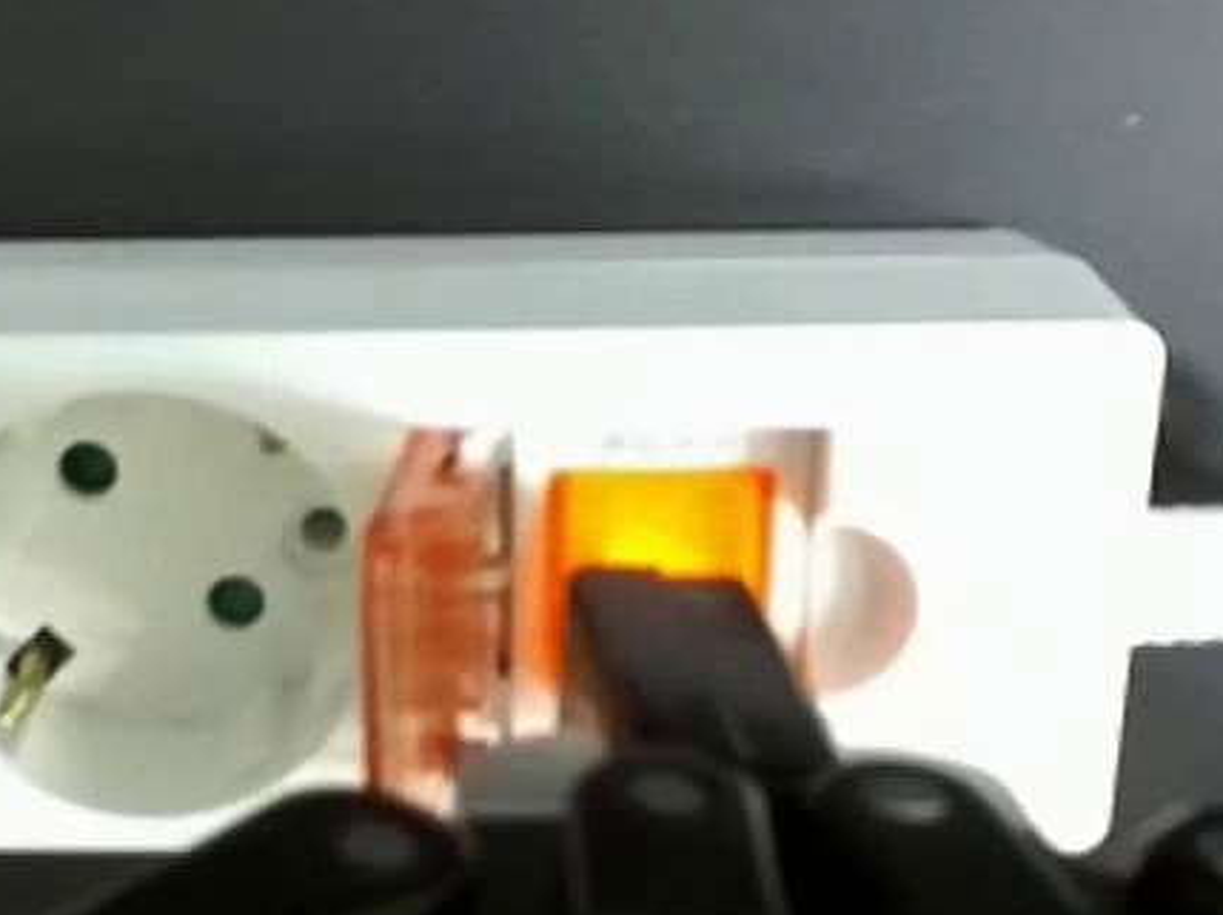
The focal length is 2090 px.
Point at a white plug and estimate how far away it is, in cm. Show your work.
Position in the image: (135, 585)
Opposite edges: (135, 394), (135, 813)
Size in pixels = 813 − 394 = 419 px
True size ≈ 3.7 cm
Distance from the camera = focal length × true size / size in pixels = 2090 × 3.7 / 419 = 18.5 cm
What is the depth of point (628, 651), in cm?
15.2
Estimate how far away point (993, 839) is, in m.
0.12
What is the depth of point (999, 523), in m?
0.17
